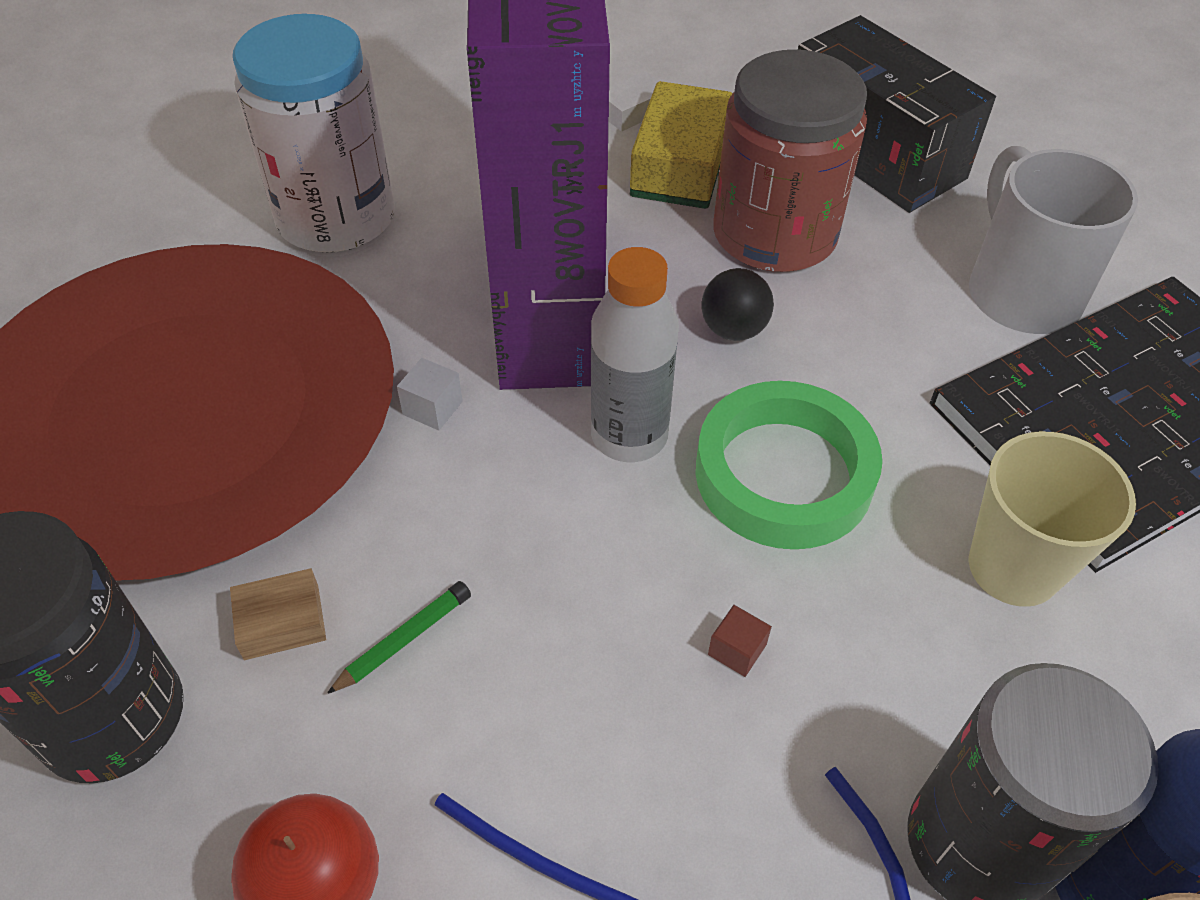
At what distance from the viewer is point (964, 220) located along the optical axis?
76.9 centimetres

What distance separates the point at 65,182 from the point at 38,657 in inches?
19.05

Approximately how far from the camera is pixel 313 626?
1.795ft

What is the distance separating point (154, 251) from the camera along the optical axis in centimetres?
71.8

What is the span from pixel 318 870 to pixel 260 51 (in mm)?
473

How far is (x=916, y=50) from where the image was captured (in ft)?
2.534

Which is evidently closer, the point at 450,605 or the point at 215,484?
the point at 450,605

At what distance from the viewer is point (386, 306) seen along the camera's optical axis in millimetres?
711

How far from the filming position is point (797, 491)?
622mm

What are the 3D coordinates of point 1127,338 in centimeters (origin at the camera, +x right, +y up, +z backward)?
(33.1, 7.0, -67.9)

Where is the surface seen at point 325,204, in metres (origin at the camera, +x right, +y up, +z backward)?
(-0.178, 0.159, -0.702)

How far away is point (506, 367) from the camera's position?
65.0 cm

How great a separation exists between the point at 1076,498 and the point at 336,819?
15.74 inches

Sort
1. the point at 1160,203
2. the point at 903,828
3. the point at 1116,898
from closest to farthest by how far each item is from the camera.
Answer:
the point at 1116,898
the point at 903,828
the point at 1160,203

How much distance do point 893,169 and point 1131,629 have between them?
358 millimetres

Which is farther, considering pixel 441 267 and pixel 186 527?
pixel 441 267

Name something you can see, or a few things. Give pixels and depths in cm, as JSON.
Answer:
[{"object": "mug", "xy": [1040, 251], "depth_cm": 65.3}, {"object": "box", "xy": [542, 179], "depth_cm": 54.2}]

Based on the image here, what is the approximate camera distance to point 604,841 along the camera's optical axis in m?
0.499
